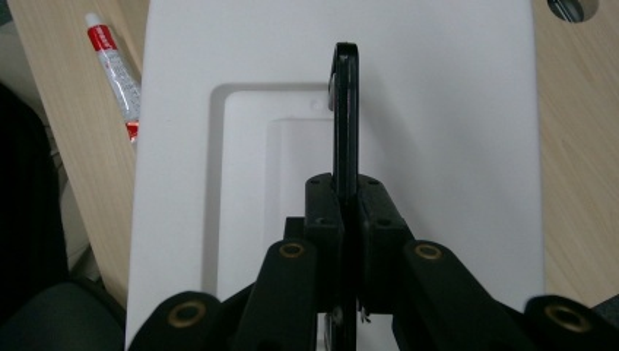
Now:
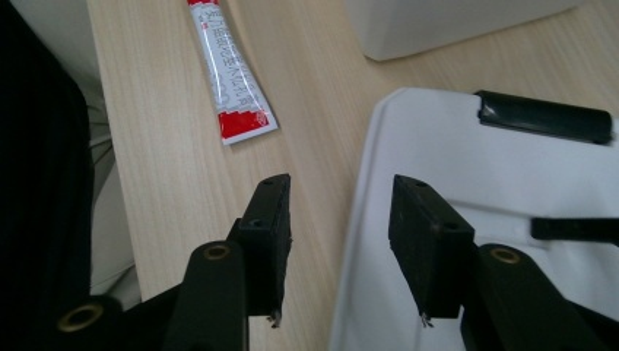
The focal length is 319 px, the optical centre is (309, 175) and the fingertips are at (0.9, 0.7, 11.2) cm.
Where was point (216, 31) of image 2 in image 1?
[116, 68]
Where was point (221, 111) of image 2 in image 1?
[127, 120]
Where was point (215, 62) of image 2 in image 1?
[120, 88]
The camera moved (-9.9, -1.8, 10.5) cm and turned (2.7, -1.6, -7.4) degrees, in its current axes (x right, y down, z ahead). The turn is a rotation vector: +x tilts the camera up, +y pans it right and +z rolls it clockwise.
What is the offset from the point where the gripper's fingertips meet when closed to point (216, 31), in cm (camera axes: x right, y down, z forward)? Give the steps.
Same point in image 1: (116, 68)
Lens distortion: small
Corrected for the turn = (116, 68) rotated by (-2.7, 1.6, 7.4) degrees = (145, 63)
Disparity in x = 145 - 216 = -71 px
Pixels from centre = 145 - 309 = -164 px
Depth = (focal length * move right - pixels from centre * move ahead) / disparity = (319 * (-9.9) - (-164) * 10.5) / (-71) = (-3158.1 - (-1722)) / (-71) = -1436.1 / (-71) = 20.2 cm
Right of the camera = (x - centre x) * depth / focal length = (216 - 309) * 20.2 / 319 = -5.9 cm
Down from the camera = (y - centre y) * depth / focal length = (31 - 175) * 20.2 / 319 = -9.1 cm
From the fingertips = (right, down, depth) - fingertips = (-5.9, -9.1, 20.2) - (0.9, 0.7, 11.2) = (-6.8, -9.8, 9.0) cm
Between the fingers? no
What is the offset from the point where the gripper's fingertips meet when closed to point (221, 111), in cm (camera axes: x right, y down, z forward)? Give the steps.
Same point in image 1: (127, 120)
Lens distortion: small
Corrected for the turn = (127, 120) rotated by (-2.7, 1.6, 7.4) degrees = (147, 114)
Disparity in x = 147 - 221 = -74 px
Pixels from centre = 147 - 309 = -162 px
Depth = (focal length * move right - pixels from centre * move ahead) / disparity = (319 * (-9.9) - (-162) * 10.5) / (-74) = (-3158.1 - (-1701)) / (-74) = -1457.1 / (-74) = 19.7 cm
Right of the camera = (x - centre x) * depth / focal length = (221 - 309) * 19.7 / 319 = -5.4 cm
Down from the camera = (y - centre y) * depth / focal length = (111 - 175) * 19.7 / 319 = -4.0 cm
From the fingertips = (right, down, depth) - fingertips = (-5.4, -4.0, 19.7) - (0.9, 0.7, 11.2) = (-6.3, -4.7, 8.5) cm
Between the fingers? no
